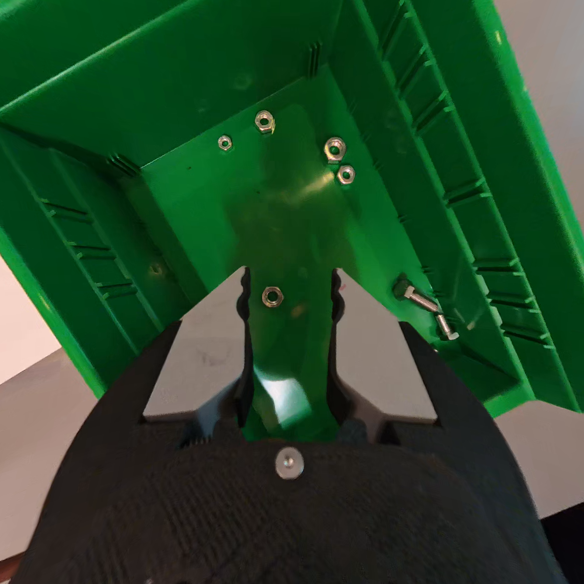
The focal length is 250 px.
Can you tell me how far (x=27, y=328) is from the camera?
0.659 feet

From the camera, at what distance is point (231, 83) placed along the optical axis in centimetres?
15.9

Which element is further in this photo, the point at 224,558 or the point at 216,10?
the point at 216,10

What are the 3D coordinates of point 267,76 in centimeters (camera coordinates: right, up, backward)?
(-1.7, 14.8, -16.8)

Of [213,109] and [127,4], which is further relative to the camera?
[213,109]

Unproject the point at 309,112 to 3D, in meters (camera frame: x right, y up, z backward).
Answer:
(0.014, 0.138, -0.189)

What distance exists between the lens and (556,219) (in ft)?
0.344

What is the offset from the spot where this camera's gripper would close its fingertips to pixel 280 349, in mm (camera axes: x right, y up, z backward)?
(-9, -63, -55)

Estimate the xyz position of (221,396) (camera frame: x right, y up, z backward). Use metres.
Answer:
(-0.019, -0.028, -0.067)

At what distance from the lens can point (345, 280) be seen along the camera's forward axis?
0.388 ft

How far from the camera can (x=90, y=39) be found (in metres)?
0.107

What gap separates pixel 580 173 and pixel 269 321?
0.939 feet

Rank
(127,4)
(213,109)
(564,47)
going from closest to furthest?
(127,4)
(213,109)
(564,47)

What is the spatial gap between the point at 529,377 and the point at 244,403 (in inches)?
7.61

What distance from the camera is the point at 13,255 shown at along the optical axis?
0.098 m

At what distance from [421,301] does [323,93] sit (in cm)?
17.9

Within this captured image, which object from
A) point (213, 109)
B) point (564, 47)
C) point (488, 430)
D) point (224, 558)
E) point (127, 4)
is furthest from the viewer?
point (564, 47)

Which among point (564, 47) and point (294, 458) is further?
point (564, 47)

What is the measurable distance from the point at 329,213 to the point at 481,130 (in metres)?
0.103

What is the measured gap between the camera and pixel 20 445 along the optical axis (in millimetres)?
212

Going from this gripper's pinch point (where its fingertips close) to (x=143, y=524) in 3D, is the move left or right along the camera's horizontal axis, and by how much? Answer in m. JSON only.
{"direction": "left", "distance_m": 0.025}

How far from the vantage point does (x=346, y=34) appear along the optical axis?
0.153m

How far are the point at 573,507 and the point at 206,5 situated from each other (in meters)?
0.638

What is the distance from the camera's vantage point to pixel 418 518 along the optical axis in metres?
0.043

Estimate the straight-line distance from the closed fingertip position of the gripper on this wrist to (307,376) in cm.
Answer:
10.6

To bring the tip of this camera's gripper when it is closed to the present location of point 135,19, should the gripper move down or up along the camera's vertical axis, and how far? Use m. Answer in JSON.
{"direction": "up", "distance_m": 0.106}

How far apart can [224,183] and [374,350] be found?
0.172 metres
